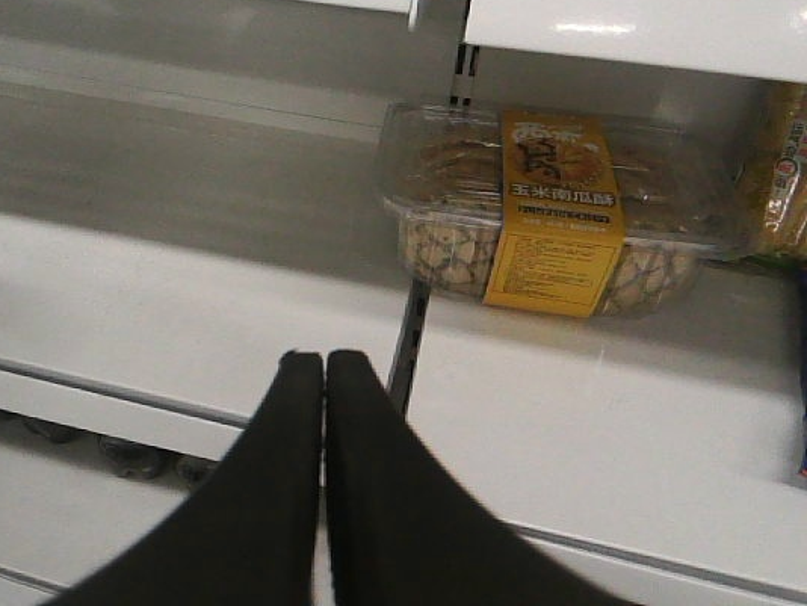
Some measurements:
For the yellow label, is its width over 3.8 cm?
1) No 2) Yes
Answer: 2
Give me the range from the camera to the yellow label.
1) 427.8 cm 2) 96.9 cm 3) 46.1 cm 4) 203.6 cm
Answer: 3
